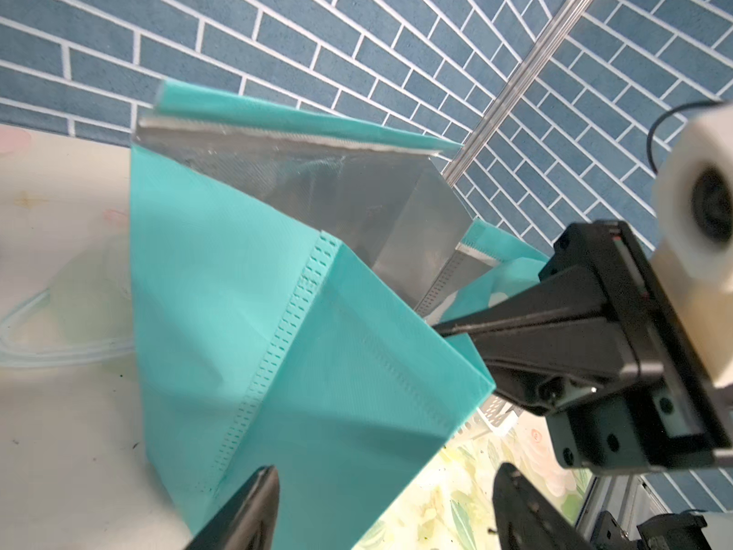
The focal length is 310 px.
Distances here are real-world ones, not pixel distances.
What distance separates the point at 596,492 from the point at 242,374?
653 millimetres

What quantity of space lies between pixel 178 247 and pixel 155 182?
0.067 feet

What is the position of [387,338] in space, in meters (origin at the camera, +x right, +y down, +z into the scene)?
(0.007, 0.019, 0.095)

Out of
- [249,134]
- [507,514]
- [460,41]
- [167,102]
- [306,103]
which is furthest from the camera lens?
[460,41]

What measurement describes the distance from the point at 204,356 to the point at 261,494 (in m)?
0.065

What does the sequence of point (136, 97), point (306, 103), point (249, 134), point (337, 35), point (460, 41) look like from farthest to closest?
point (460, 41), point (306, 103), point (337, 35), point (136, 97), point (249, 134)

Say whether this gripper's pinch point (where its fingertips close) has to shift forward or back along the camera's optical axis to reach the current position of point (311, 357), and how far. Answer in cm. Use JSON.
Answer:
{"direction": "forward", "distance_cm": 2.0}

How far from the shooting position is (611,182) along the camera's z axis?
2.062 feet

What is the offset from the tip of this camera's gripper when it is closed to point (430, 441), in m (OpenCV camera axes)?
(0.014, -0.008, 0.000)

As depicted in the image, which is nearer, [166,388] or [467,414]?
[467,414]

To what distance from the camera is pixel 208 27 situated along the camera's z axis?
1.400 ft

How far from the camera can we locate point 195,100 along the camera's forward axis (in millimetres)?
109

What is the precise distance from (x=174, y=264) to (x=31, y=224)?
330mm

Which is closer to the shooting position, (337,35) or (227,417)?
(227,417)

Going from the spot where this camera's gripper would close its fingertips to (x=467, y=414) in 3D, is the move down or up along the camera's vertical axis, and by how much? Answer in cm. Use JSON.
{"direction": "up", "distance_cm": 1.9}

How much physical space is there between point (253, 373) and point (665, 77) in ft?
2.769

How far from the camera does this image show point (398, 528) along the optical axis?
0.983ft

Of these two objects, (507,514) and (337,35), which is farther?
(337,35)

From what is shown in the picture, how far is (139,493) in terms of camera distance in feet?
0.754

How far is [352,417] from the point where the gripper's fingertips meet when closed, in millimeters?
20

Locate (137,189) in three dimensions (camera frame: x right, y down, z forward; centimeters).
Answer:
(-7.6, -2.6, 10.9)

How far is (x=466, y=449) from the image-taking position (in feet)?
1.338

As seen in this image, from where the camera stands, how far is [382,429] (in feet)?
0.326

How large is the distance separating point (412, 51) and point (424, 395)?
0.642 metres

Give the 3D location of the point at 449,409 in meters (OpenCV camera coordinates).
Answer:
(0.025, 0.037, 0.087)

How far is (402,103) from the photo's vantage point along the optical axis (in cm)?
65.3

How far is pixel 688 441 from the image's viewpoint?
0.089 metres
